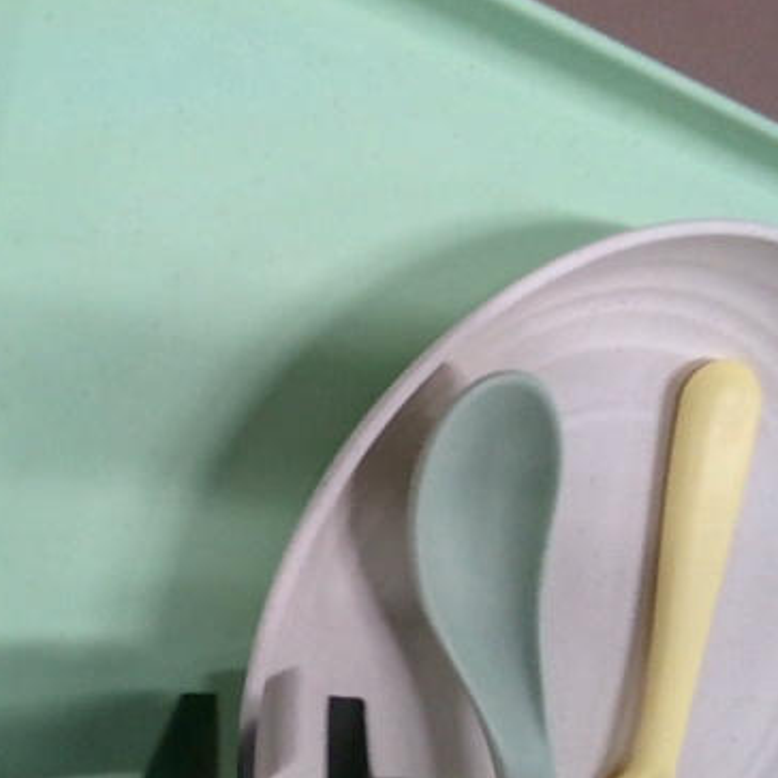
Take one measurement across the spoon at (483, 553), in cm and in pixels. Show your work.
Actual size ≈ 6.9 cm
Endpoints: (483, 729), (485, 376)
Size in pixels = √((485 − 483)² + (729 − 376)²) = 353 px
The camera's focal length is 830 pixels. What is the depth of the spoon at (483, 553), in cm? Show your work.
Depth = focal length × actual size / size in pixels = 830 × 6.9 / 353 = 16.2 cm
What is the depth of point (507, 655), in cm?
15.9
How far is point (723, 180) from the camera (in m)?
0.192
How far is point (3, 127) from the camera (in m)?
0.130
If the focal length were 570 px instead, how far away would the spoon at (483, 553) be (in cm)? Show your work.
Depth = focal length × actual size / size in pixels = 570 × 6.9 / 353 = 11.1 cm
